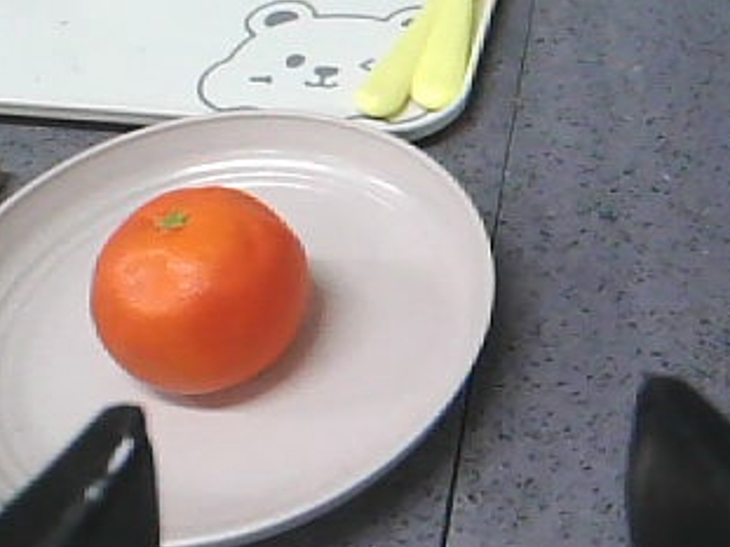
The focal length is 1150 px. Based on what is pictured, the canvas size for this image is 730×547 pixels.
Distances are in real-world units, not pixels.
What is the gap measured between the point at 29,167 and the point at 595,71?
0.253 meters

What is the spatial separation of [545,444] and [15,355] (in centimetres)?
18.9

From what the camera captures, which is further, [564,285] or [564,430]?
[564,285]

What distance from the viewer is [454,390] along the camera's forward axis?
35.8 centimetres

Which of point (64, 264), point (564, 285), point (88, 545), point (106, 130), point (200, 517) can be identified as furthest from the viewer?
point (106, 130)

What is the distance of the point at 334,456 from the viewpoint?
37.5 centimetres

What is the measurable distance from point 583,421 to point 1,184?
269 mm

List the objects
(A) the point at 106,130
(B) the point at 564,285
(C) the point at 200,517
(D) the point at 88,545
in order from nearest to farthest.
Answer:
1. (D) the point at 88,545
2. (C) the point at 200,517
3. (B) the point at 564,285
4. (A) the point at 106,130

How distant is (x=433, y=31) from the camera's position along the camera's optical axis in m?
0.521

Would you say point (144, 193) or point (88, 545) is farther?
point (144, 193)

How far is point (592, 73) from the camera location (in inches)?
19.99

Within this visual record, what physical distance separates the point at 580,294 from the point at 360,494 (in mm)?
111

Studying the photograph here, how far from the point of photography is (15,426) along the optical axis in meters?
0.396

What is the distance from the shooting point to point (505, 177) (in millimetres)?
466

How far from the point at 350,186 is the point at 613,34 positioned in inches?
6.29

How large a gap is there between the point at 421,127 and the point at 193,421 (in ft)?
0.515

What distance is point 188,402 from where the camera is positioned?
40.0 centimetres

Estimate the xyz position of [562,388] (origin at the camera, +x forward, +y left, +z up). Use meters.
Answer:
(0.389, -0.066, -0.038)

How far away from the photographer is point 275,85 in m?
0.522

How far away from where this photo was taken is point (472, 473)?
1.214 ft

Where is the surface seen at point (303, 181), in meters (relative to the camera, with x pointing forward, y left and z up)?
(0.465, 0.025, 0.037)

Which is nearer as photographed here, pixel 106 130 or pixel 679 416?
pixel 679 416

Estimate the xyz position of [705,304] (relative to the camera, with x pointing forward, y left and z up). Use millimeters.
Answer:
(407, -119, -10)
